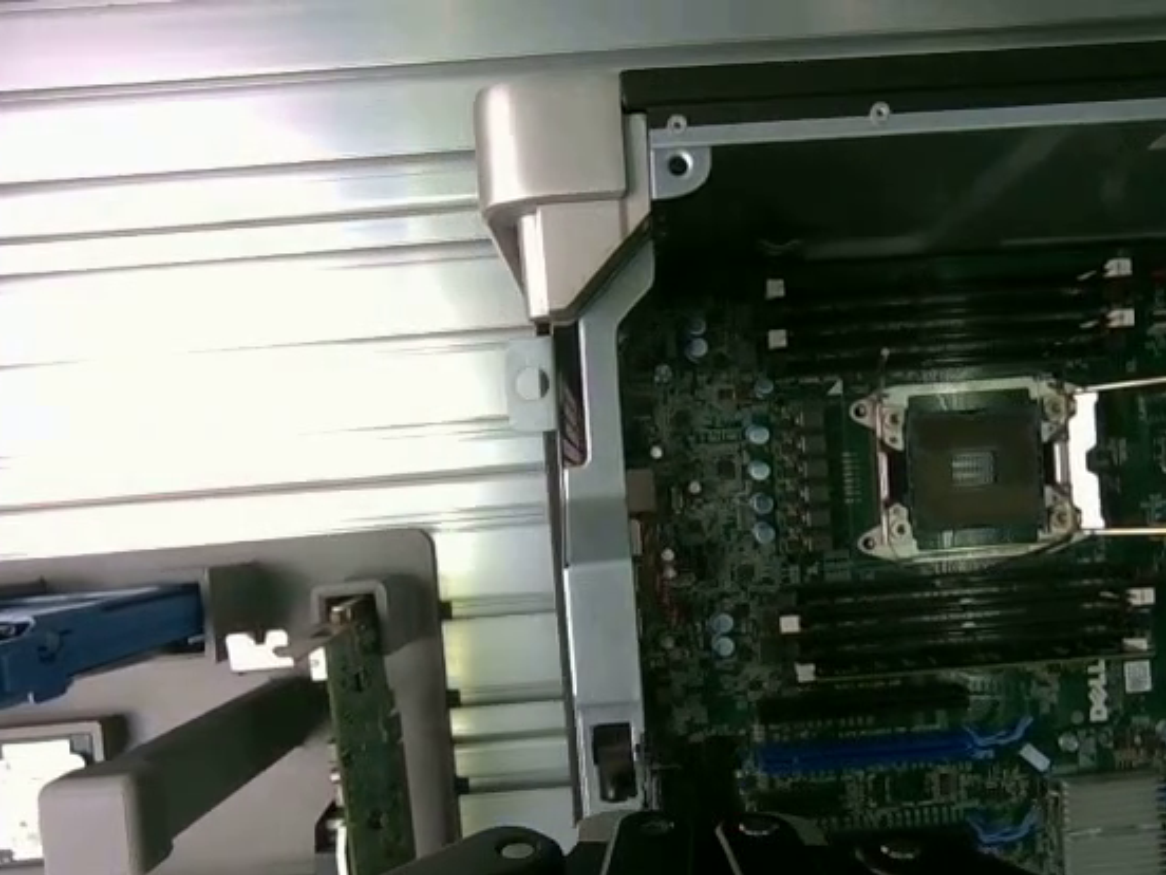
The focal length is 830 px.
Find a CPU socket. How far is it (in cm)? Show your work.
Pixel: (970, 455)
Opposite edges: (877, 474), (1067, 463)
Size in the image = √((1067 - 877)² + (474 - 463)²) = 190 px
True size ≈ 8.1 cm
Distance = focal length · true size / size in the image = 830 · 8.1 / 190 = 35.4 cm
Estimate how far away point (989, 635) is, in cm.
35.3
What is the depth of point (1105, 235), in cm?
34.2
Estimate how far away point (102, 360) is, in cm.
36.6
